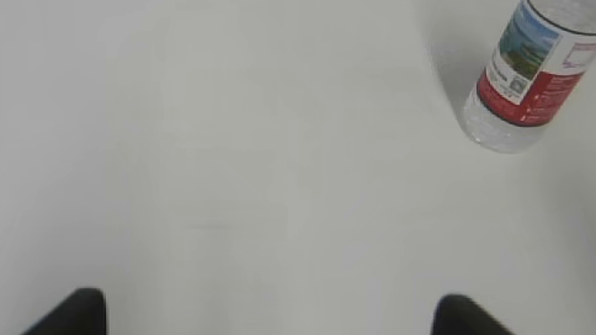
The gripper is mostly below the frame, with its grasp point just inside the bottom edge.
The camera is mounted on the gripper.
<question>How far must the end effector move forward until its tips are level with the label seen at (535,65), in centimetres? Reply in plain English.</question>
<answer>It's 29 centimetres.</answer>
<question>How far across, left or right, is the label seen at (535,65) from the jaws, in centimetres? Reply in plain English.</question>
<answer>Close to 17 centimetres right.</answer>
